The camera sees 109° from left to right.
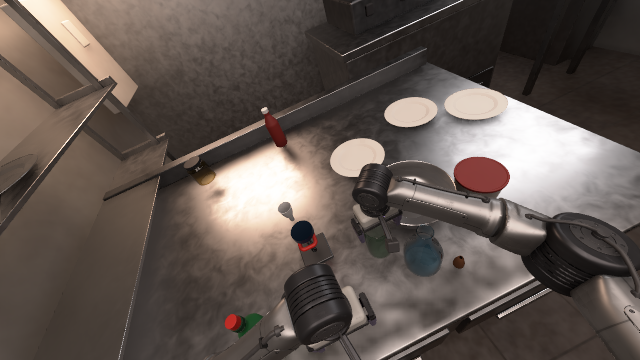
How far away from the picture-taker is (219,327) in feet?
2.349

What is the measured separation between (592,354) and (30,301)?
2546 millimetres

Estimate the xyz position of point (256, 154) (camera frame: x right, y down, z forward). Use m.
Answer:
(-0.347, -0.139, 1.260)

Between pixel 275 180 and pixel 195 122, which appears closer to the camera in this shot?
pixel 275 180

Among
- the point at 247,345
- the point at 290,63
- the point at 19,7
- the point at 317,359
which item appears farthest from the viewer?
the point at 290,63

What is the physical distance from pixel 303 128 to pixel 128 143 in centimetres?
184.3

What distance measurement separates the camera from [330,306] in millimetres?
266

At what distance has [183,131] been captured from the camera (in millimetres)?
2642

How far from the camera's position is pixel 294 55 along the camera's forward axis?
2.532 m

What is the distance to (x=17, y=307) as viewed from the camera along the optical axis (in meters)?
0.971

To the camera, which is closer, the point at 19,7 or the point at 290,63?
the point at 19,7

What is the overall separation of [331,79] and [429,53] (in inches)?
31.88

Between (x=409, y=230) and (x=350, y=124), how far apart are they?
2.143 feet

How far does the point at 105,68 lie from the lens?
176.1 centimetres

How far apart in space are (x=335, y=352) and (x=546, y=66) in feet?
11.062

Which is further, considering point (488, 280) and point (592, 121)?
point (592, 121)

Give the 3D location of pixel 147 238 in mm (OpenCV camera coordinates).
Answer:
(-723, 245, 968)

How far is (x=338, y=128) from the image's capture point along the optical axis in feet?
3.960

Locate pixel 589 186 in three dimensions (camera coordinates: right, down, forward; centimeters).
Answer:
(79.9, 1.9, 68.4)

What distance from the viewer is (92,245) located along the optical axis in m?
1.025

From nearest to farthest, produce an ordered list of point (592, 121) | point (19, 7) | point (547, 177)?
point (547, 177), point (19, 7), point (592, 121)

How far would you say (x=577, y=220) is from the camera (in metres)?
0.350

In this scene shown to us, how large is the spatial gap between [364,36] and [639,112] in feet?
7.261
